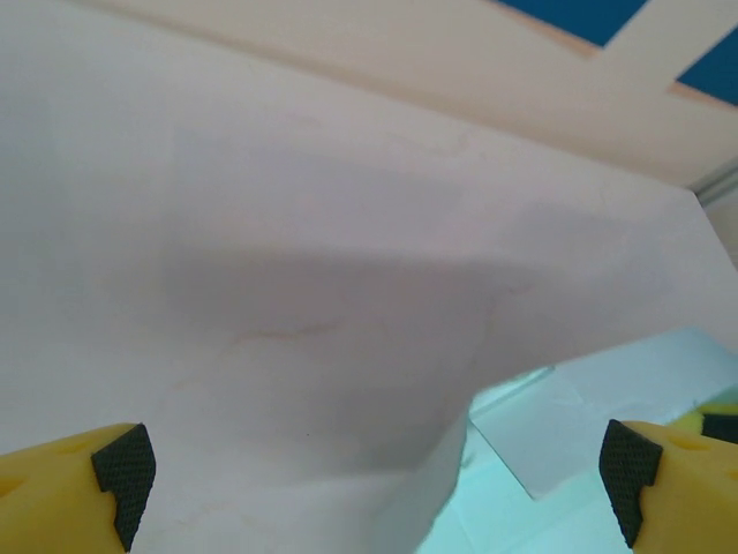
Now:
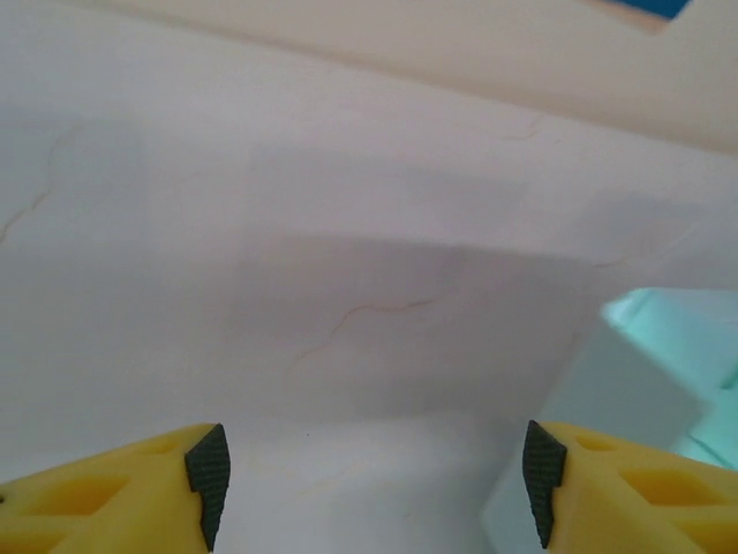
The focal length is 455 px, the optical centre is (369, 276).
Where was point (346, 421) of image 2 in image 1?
[217, 455]
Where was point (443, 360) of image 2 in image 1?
[329, 389]
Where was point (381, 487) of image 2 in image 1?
[245, 523]
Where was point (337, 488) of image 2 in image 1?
[198, 526]
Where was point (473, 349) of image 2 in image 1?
[363, 377]
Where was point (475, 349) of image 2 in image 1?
[365, 377]
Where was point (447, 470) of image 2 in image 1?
[318, 503]
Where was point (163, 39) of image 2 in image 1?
[60, 17]
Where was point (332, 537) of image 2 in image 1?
out of view
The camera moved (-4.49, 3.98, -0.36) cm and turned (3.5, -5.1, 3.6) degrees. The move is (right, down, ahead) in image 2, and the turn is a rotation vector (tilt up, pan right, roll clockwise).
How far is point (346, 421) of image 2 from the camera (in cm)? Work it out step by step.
Match in image 1: (217, 455)
Lens distortion: small
Without the rotation = (217, 455) rotated by (-3.5, 5.1, -3.6) degrees = (270, 491)
Disparity in x = 270 - 346 = -76 px
Pixels from centre = 270 - 369 = -99 px
Depth = (focal length · move right - pixels from centre · move ahead) / disparity = (455 · (-4.49) - (-99) · (-0.36)) / (-76) = (-2042.95 - 35.64) / (-76) = -2078.59 / (-76) = 27.3 cm
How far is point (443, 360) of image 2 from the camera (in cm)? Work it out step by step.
Match in image 1: (329, 389)
Lens distortion: small
Without the rotation = (329, 389) rotated by (-3.5, 5.1, -3.6) degrees = (377, 420)
Disparity in x = 377 - 443 = -66 px
Pixels from centre = 377 - 369 = 8 px
Depth = (focal length · move right - pixels from centre · move ahead) / disparity = (455 · (-4.49) - 8 · (-0.36)) / (-66) = (-2042.95 - (-2.88)) / (-66) = -2040.07 / (-66) = 30.9 cm
